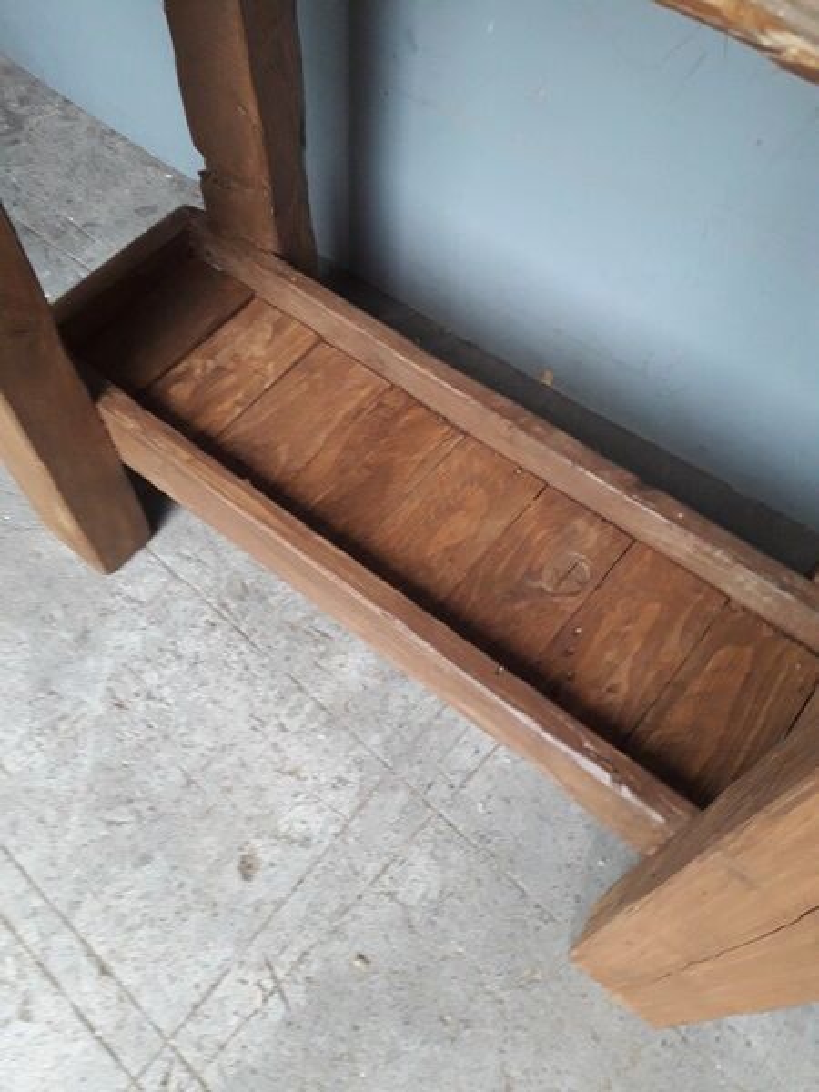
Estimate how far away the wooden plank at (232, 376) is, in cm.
109.1
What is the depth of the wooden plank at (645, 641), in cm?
91.8
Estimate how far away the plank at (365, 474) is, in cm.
102.2
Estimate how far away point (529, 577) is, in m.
0.943
